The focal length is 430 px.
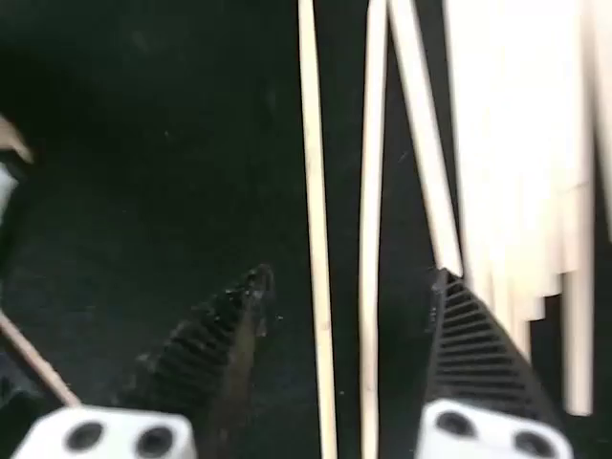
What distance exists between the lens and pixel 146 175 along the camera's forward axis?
0.154 meters

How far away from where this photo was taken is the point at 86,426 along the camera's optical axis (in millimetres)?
73

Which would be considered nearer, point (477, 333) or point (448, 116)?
point (477, 333)

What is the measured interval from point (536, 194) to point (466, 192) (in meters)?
0.025

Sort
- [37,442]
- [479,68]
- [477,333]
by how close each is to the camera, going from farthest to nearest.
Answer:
[479,68] → [477,333] → [37,442]

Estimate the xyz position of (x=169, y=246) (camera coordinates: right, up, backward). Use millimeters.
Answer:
(-54, -6, -160)

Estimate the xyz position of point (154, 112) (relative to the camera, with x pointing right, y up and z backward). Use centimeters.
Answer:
(-5.6, 4.1, -15.0)

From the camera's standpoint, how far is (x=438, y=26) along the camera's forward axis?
0.476 ft

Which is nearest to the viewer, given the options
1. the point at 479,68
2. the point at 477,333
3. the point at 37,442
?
the point at 37,442

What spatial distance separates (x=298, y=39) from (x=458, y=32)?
5.4 centimetres

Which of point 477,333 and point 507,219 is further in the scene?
point 507,219

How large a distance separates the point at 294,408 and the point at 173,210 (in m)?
0.092

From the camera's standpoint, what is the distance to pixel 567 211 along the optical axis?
157 mm

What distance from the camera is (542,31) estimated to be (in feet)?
0.473

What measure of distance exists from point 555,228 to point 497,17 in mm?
76

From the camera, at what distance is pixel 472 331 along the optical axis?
105 mm

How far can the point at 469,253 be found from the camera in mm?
160

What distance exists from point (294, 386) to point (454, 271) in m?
0.078

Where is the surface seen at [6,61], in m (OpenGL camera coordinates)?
(-0.106, 0.057, -0.146)

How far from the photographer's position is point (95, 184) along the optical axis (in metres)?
0.155

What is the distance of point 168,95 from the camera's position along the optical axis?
0.149 metres

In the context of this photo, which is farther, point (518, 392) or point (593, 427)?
point (593, 427)

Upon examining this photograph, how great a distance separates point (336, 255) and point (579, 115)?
3.86 inches
